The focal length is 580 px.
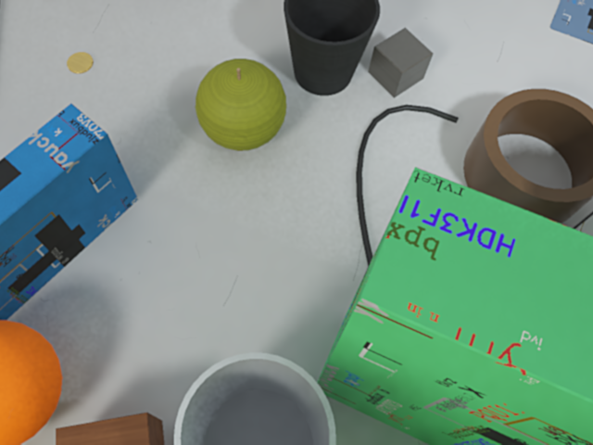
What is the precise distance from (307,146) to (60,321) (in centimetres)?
23.1

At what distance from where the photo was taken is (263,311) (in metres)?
0.415

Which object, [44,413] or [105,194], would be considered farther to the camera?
[105,194]

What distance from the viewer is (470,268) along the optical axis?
0.203 metres

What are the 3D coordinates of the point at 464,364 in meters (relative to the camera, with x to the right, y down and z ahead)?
(0.060, 0.051, 0.209)

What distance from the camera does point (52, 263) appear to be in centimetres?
40.4

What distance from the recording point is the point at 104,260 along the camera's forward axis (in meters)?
0.425

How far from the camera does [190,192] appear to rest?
1.480ft

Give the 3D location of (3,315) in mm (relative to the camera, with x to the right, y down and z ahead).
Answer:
(-206, 65, 395)

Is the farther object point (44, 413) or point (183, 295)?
point (183, 295)

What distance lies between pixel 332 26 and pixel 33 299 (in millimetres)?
323

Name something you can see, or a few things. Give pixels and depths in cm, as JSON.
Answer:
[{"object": "cube", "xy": [399, 62], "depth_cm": 46.9}, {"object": "coin", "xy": [80, 62], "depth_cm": 49.6}, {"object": "box", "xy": [2, 235], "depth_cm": 33.9}]

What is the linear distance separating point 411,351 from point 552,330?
0.051 meters

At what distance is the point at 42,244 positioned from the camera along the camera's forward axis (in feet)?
1.242

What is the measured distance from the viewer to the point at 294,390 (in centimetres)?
34.3

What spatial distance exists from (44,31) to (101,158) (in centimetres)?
21.6

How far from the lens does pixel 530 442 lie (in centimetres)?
26.4
